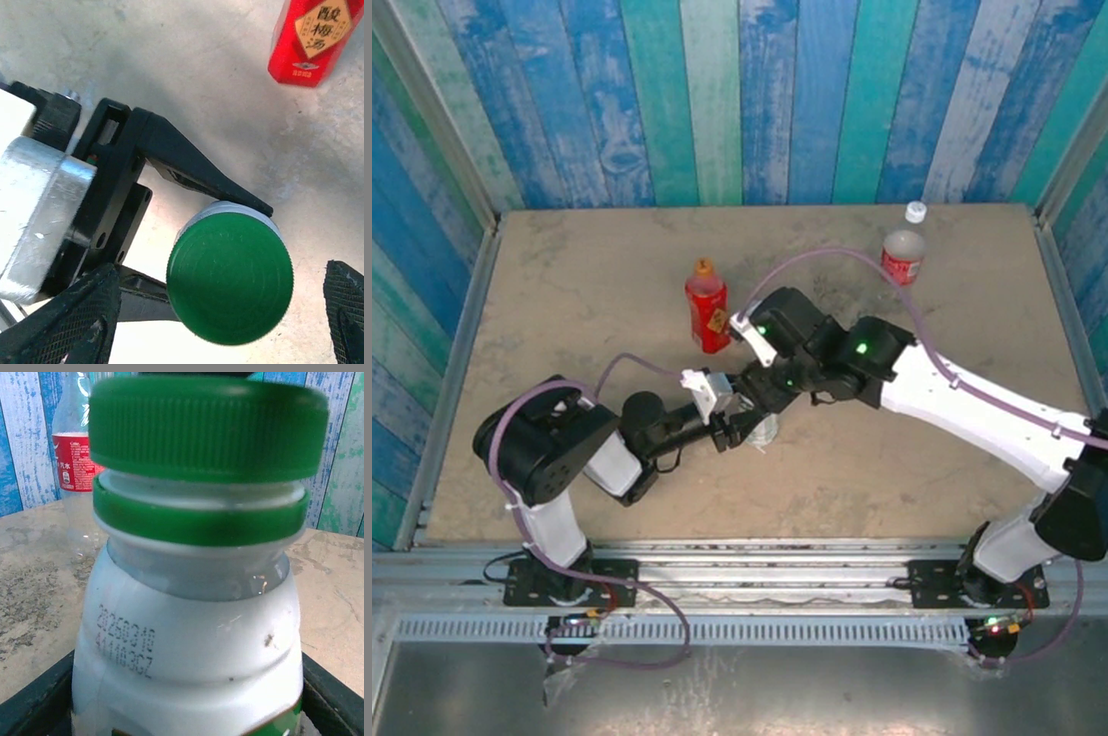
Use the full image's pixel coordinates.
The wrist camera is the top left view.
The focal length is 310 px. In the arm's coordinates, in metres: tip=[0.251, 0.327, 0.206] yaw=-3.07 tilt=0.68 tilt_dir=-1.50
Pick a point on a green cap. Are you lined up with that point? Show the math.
Green cap: at (229, 283)
Going straight down, the gripper lands at: (222, 278)
Error right in the picture ≈ 0.003 m
Error up in the picture ≈ -0.001 m
Picture right, in the arm's axes = (cos(yaw), sin(yaw)) = (cos(-3.07), sin(-3.07)) = (-0.997, -0.072)
Picture up, in the arm's axes = (-sin(yaw), cos(yaw)) = (0.072, -0.997)
Move = error right × picture right + error up × picture up = 0.003 × (-0.997, -0.072) + (-0.001) × (0.072, -0.997) = (-0.003, 0.001) m
Target = tip + move = (0.251, 0.327) + (-0.003, 0.001) = (0.248, 0.328) m
Length of the move = √((-0.003)² + 0.001²) = 0.003 m
Lined up (within 0.02 m)? 0.003 < 0.02, so yes
